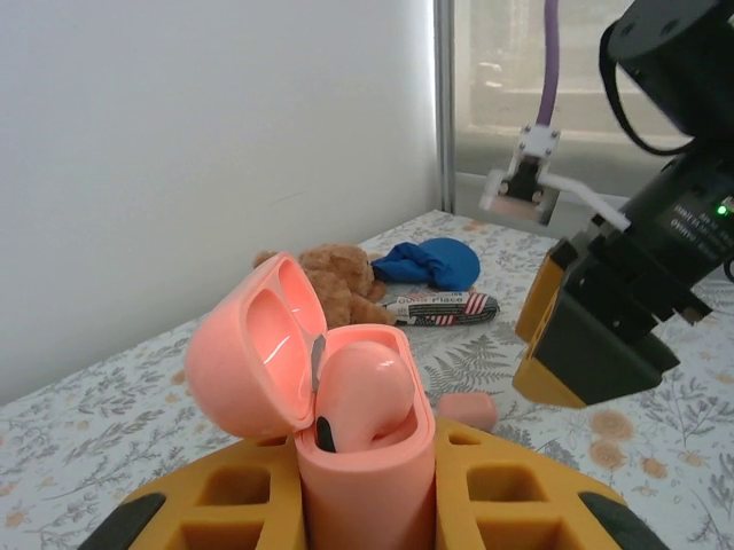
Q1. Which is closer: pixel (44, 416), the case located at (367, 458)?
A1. case located at (367, 458)

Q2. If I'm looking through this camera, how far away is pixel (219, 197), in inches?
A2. 28.9

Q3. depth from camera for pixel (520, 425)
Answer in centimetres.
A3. 46.4

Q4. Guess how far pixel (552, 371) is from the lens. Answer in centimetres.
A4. 22.6

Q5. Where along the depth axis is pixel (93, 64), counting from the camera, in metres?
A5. 0.570

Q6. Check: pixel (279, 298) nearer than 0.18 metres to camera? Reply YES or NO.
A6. YES

